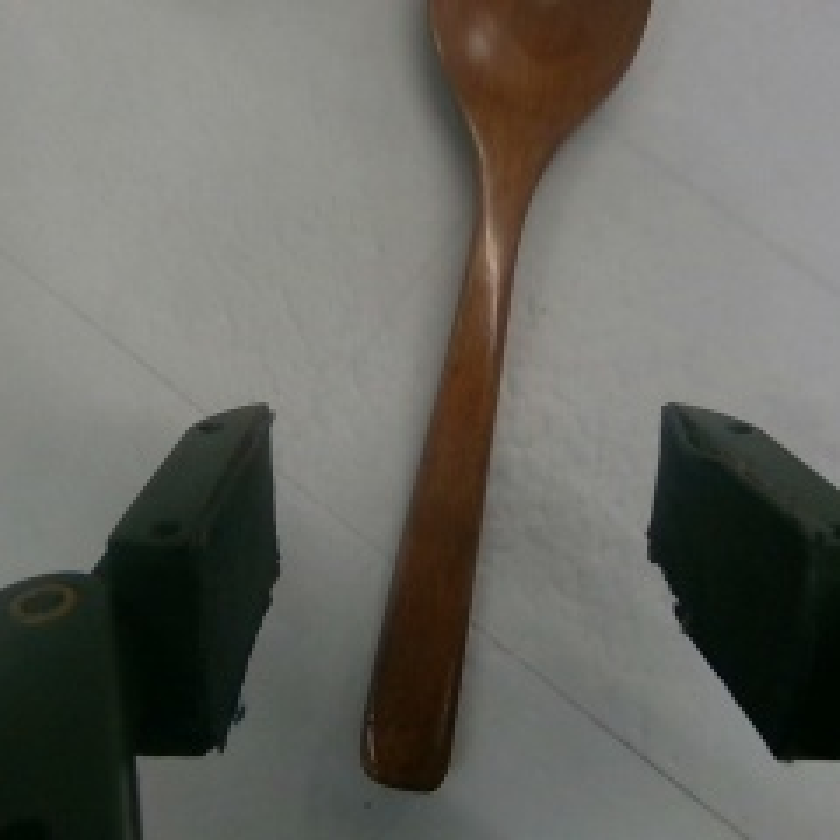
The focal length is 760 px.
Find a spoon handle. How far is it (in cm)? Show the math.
Pixel: (428, 621)
Endpoints: (400, 784), (494, 175)
Size in pixels = √((494 - 400)² + (784 - 175)²) = 616 px
Real size ≈ 11.1 cm
Distance = focal length · real size / size in pixels = 760 · 11.1 / 616 = 13.7 cm
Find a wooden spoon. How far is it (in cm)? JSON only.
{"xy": [537, 54], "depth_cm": 13.6}
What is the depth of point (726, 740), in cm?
14.0
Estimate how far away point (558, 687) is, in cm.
14.1
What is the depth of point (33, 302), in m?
0.145
